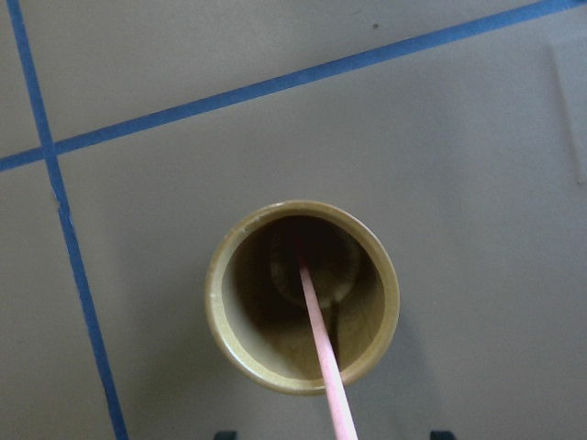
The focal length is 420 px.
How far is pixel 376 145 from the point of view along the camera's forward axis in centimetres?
30.2

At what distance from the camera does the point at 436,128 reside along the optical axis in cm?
29.8

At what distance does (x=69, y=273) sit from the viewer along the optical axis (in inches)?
12.86

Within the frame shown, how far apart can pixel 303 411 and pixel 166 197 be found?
188 mm

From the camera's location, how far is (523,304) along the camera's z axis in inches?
11.62

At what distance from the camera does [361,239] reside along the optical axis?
182 millimetres

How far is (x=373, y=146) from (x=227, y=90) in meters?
0.114

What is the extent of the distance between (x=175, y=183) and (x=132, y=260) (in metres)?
0.067

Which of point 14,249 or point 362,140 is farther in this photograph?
point 14,249

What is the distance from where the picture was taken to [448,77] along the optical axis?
296 millimetres

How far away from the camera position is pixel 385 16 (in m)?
0.299

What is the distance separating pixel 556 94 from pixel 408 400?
237 mm

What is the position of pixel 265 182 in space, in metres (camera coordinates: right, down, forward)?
(-0.021, -0.026, 0.310)

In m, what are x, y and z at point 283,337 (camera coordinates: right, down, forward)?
(-0.006, 0.066, 0.233)

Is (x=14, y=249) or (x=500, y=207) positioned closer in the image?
(x=500, y=207)

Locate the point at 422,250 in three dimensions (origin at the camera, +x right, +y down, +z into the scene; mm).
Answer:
(91, 23, 301)

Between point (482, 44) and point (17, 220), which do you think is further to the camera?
point (17, 220)

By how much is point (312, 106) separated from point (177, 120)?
10.1 cm

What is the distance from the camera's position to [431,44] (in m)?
0.297

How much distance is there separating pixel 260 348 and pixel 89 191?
20.2cm

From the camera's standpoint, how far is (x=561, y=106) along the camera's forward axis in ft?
0.949
